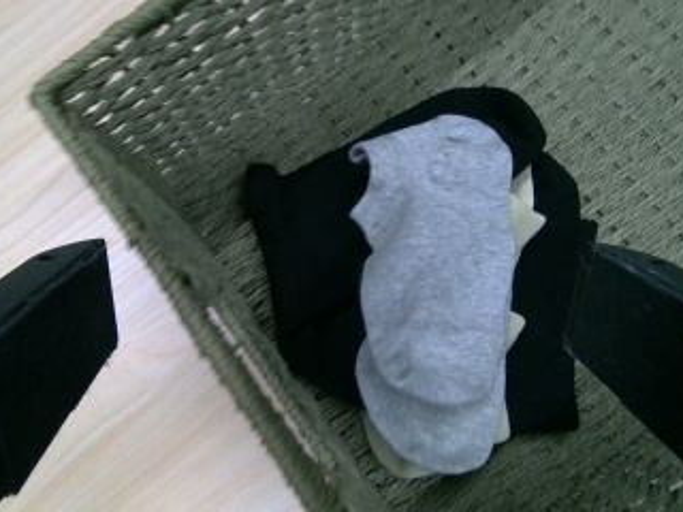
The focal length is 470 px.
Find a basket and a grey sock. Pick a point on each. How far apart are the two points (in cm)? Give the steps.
Basket: pixel (220, 84), depth ≈ 21.9 cm
Grey sock: pixel (430, 216), depth ≈ 20.5 cm
Gap in the image plane ≈ 11.5 cm
Depth gap = 21.9 − 20.5 = 1.4 cm
Total distance = √(gap in the image plane² + depth gap²) = √(11.5² + 1.4²) = 11.6 cm
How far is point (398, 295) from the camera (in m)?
0.199
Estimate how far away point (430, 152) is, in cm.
21.3
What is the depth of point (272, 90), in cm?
25.0
